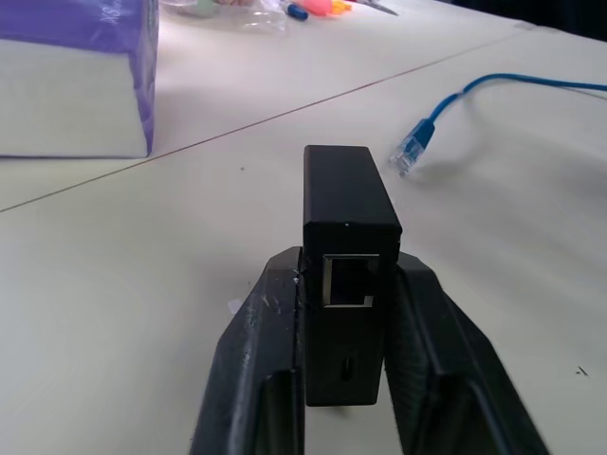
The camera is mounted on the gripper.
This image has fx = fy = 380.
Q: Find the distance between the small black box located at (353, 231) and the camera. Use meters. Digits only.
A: 0.075
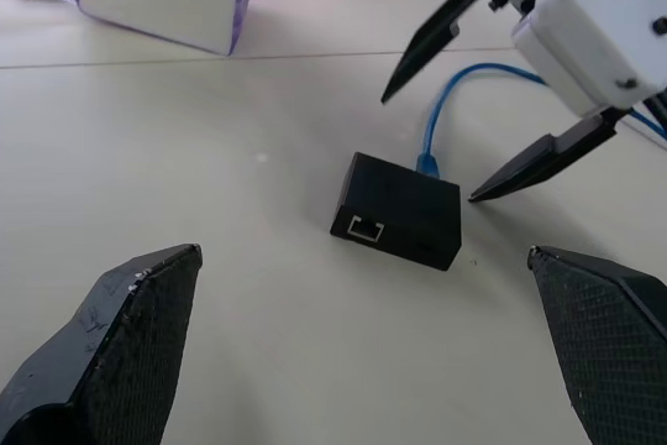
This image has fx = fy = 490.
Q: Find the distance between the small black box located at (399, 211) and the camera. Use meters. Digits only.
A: 0.197
